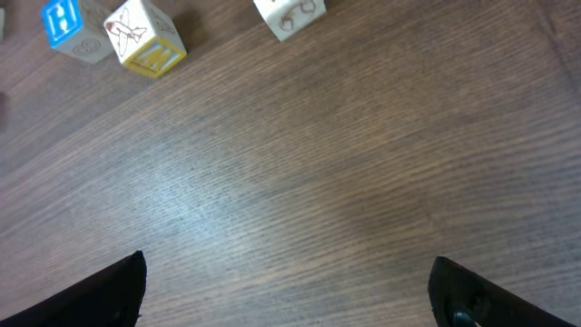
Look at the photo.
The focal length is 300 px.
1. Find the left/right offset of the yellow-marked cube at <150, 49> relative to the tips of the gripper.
83 mm to the left.
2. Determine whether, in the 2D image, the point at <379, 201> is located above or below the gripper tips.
Above.
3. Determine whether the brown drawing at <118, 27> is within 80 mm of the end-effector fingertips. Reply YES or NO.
NO.
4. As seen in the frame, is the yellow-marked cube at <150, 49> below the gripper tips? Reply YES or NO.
NO.
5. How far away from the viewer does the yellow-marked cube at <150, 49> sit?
176 mm.
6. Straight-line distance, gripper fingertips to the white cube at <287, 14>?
127 mm.
